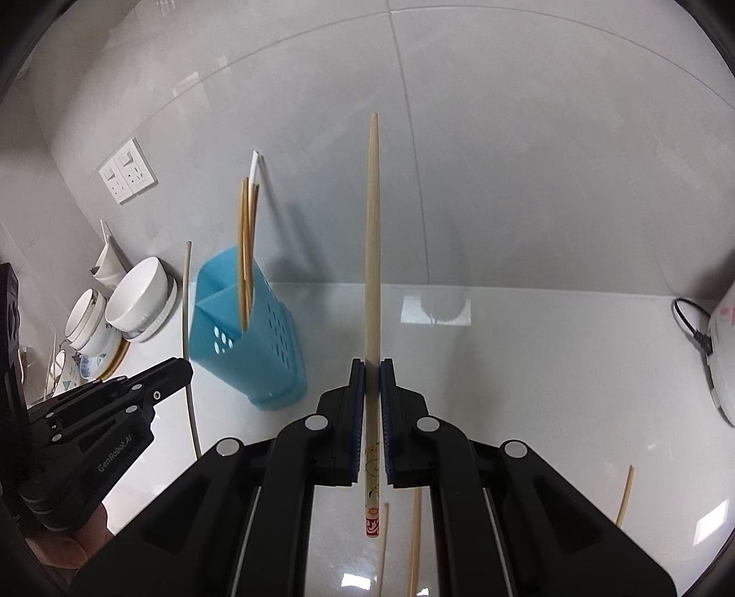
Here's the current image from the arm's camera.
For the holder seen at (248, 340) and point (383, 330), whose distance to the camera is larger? Point (383, 330)
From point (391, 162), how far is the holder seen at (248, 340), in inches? 8.6 inches
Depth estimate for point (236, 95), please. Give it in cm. 21.4 centimeters
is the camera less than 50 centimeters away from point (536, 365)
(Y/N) Y
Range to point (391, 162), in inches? 10.3 inches
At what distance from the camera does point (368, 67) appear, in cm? 18.5 centimeters
